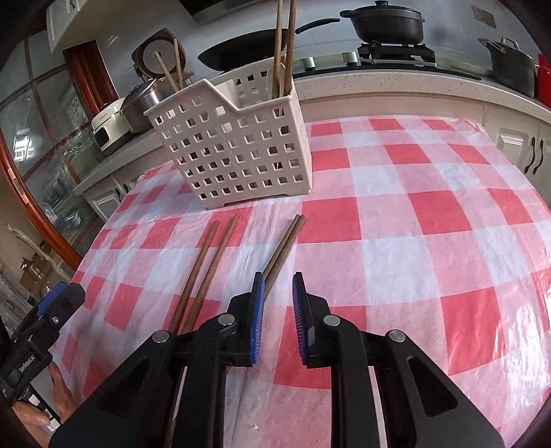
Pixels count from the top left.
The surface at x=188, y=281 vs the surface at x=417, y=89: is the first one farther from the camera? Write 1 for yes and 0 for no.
0
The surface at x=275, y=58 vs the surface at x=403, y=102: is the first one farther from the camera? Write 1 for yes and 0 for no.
0
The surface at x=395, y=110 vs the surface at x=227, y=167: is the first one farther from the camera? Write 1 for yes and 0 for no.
1
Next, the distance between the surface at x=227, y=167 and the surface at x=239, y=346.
0.186 meters.
